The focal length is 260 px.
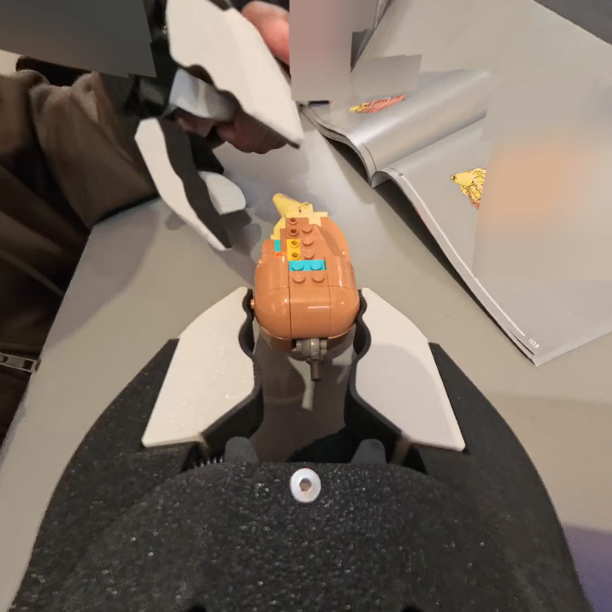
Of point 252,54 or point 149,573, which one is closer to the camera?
point 149,573

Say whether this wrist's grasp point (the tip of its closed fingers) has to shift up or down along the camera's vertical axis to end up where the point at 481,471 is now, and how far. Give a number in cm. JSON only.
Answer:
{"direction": "down", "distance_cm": 4.5}

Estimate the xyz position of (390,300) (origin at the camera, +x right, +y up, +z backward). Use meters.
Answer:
(0.059, 0.004, -0.178)

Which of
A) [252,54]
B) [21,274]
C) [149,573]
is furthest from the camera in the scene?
[21,274]

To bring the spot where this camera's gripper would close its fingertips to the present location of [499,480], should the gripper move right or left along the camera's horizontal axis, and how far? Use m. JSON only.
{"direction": "right", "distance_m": 0.042}

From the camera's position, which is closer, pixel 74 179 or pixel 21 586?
pixel 21 586

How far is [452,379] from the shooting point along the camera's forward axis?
0.08 m

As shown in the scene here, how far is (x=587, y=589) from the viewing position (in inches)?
4.00

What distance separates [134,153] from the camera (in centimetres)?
16.6

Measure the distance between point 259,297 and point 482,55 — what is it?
385mm

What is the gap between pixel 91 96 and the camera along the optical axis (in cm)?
23.8

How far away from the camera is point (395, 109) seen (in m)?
0.23

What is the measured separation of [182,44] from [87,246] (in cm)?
26.2

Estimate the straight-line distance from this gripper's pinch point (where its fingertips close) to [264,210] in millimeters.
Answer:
143

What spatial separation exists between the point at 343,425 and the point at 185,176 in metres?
0.17

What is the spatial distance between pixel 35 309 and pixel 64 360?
0.07 metres

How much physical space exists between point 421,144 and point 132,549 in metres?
0.28

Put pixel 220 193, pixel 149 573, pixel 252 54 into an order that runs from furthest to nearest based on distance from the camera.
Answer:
pixel 220 193, pixel 252 54, pixel 149 573

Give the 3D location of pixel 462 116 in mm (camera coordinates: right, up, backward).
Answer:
(135, 164, -221)

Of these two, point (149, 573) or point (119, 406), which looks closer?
point (149, 573)

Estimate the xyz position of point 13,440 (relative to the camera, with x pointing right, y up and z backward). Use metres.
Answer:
(-0.224, -0.103, -0.197)

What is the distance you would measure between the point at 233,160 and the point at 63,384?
10.99 inches

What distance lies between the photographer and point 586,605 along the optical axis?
41 millimetres

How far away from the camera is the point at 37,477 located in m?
0.18

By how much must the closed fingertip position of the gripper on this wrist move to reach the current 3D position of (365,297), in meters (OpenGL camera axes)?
(0.028, -0.004, 0.026)

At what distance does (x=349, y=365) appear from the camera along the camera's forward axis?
0.16 metres

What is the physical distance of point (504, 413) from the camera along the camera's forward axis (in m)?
0.13
